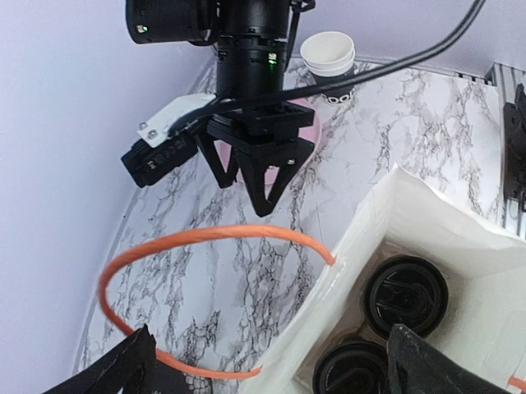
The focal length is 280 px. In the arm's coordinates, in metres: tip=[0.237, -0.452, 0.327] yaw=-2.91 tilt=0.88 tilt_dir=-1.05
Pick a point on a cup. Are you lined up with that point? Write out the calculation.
Cup: pixel (327, 52)
Where the gripper would land if lowered vertically: (344, 319)
Error right in the image ≈ 0.038 m (measured parallel to the ground, though from here the point appears left of the landing spot)
Error up in the image ≈ 0.399 m
Image right, in the arm's axes = (cos(yaw), sin(yaw)) = (cos(-2.91), sin(-2.91)) = (-0.973, -0.230)
Image up, in the arm's axes = (-sin(yaw), cos(yaw)) = (0.230, -0.973)
Move = error right × image right + error up × image up = 0.038 × (-0.973, -0.230) + 0.399 × (0.230, -0.973) = (0.055, -0.397) m
Target = tip + move = (0.237, -0.452) + (0.055, -0.397) = (0.292, -0.849) m
Length of the move = √(0.055² + (-0.397)²) = 0.401 m
Lined up (within 0.02 m)? 0.401 ≥ 0.02, so no
